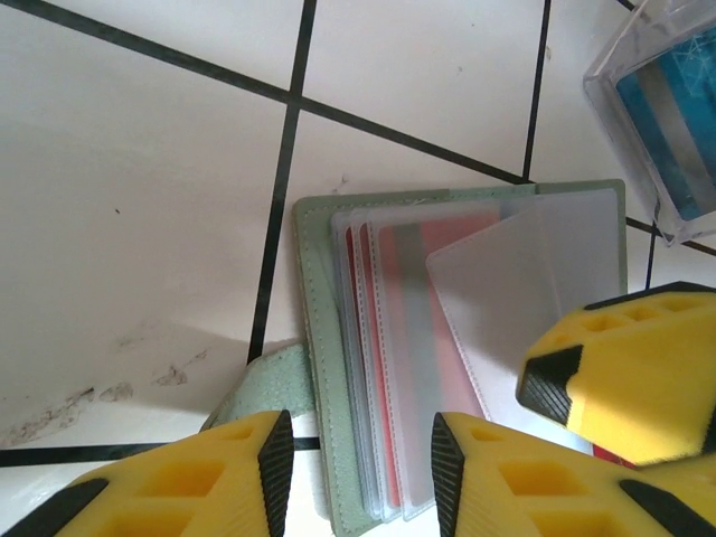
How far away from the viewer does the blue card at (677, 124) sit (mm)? around 191 mm
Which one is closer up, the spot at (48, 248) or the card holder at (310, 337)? the spot at (48, 248)
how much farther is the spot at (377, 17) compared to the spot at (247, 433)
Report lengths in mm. around 60 mm
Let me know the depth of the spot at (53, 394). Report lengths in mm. around 101 mm
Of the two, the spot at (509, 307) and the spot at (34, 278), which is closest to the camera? the spot at (34, 278)
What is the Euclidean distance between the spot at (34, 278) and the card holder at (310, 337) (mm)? around 70 mm
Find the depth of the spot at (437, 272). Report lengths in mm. around 151 mm
